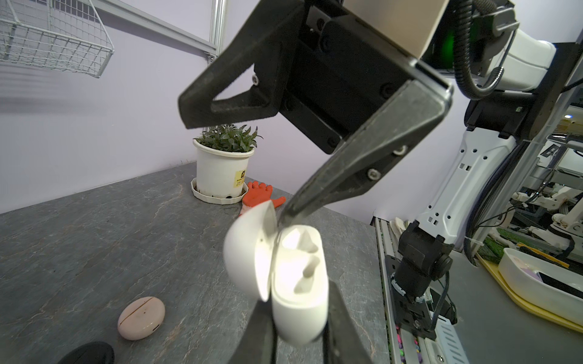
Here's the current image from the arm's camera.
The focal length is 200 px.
The point at <308, 183> closer than the point at <204, 303>? (Y/N) Y
The point at <474, 276> closer than the point at <184, 234>? (Y/N) N
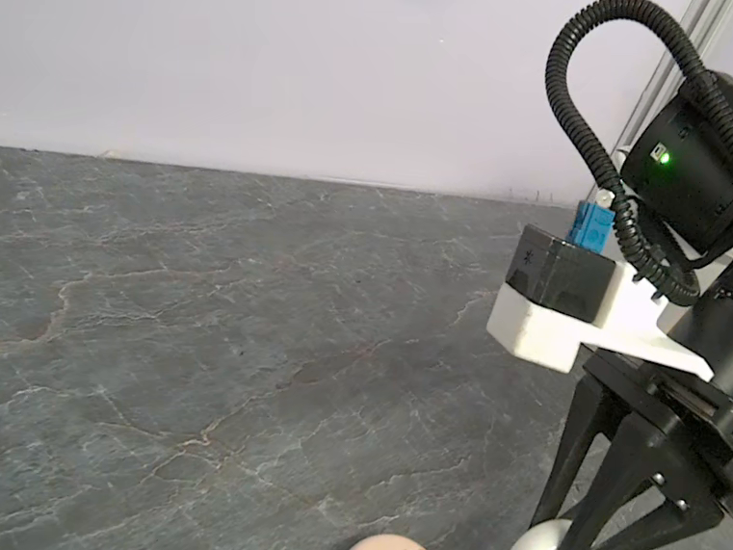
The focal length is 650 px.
The point at <11, 197> closer than the point at <294, 139>? (Y/N) Y
The point at <228, 170> closer than the point at <717, 544>? (Y/N) N
